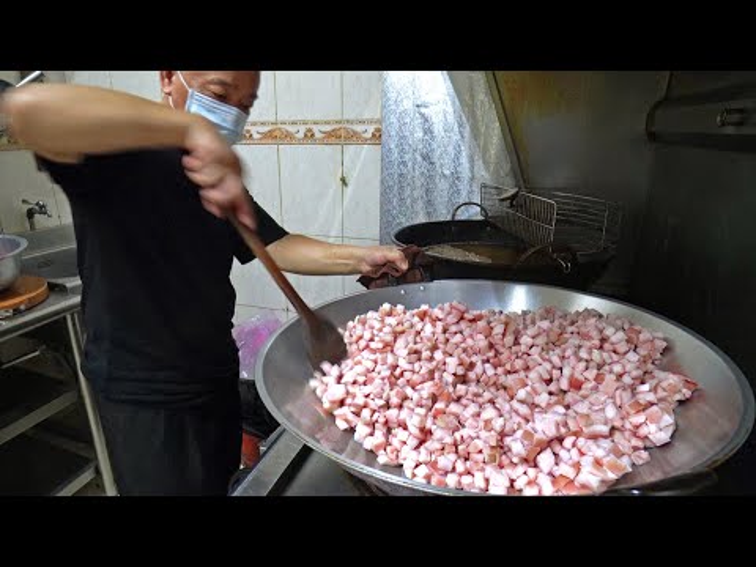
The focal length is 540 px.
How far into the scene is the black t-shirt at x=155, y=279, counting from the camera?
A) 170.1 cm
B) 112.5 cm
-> B) 112.5 cm
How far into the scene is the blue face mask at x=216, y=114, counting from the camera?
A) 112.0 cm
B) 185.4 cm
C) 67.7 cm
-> A) 112.0 cm
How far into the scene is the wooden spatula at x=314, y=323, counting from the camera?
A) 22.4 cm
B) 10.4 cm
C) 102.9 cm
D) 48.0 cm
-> C) 102.9 cm
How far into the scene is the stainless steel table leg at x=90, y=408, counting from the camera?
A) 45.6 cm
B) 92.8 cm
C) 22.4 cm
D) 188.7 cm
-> D) 188.7 cm
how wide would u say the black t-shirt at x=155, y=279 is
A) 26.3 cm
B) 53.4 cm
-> B) 53.4 cm
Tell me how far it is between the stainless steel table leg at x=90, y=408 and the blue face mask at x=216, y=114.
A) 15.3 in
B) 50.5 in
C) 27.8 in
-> B) 50.5 in
